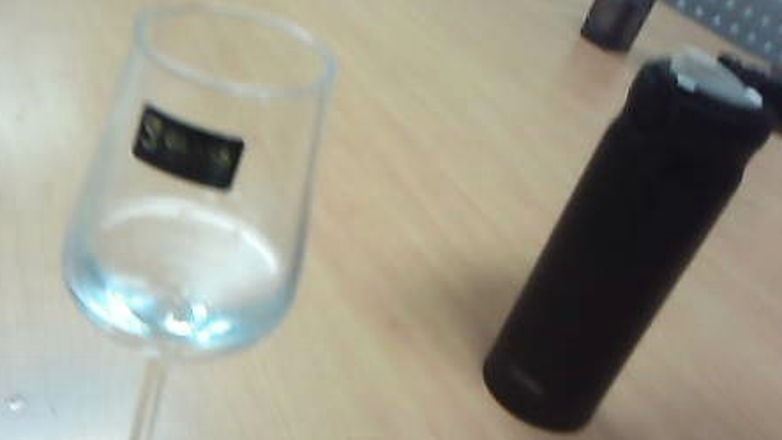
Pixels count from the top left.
From the image, the width of the black thermos cup @ (664, 172) is estimated at 0.060 m.
Based on the photo, the length of the black thermos cup @ (664, 172) is estimated at 0.205 m.
